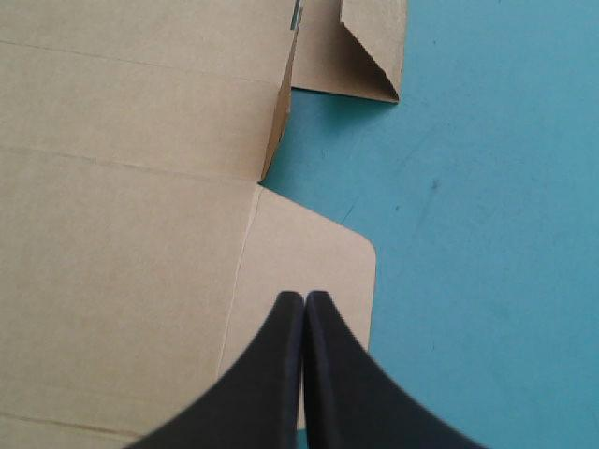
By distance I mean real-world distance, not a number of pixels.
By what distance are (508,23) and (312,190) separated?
24.9cm

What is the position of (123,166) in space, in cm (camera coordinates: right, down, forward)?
(-13.8, -2.9, 36.5)

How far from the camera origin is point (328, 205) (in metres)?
0.359

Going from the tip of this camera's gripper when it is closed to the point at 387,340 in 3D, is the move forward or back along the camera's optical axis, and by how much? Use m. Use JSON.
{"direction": "forward", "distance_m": 0.200}

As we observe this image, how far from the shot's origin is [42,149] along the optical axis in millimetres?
369

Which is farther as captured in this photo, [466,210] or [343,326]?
[466,210]

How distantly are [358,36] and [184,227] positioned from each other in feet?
0.622

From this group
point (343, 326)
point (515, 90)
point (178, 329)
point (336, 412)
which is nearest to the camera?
point (336, 412)

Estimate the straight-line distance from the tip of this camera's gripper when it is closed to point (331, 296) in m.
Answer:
0.214

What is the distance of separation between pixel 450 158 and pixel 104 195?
0.275 meters

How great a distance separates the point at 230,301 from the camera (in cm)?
32.9

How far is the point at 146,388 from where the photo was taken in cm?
30.7

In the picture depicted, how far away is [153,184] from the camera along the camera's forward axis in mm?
360

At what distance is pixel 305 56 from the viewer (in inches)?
16.20

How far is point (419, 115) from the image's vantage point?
1.286 feet

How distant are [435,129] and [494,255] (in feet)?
0.371

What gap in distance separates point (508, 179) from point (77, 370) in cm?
34.7

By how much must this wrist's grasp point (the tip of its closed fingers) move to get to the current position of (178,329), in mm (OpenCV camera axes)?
(-84, 55, 198)

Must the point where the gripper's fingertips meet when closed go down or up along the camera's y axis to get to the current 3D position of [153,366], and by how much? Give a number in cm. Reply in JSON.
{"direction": "down", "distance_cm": 7.7}

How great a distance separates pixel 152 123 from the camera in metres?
0.381

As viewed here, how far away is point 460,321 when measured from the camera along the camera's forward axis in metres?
0.329

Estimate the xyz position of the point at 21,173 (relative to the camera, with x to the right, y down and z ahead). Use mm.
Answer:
(-213, -23, 361)

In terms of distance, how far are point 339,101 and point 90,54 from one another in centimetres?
21.9

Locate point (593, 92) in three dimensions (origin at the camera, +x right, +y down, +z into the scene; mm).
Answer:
(257, -97, 407)

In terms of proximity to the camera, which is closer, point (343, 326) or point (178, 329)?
point (343, 326)

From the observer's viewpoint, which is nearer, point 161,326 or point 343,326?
point 343,326

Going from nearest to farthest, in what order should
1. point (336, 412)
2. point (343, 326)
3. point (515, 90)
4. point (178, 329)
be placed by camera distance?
point (336, 412), point (343, 326), point (178, 329), point (515, 90)
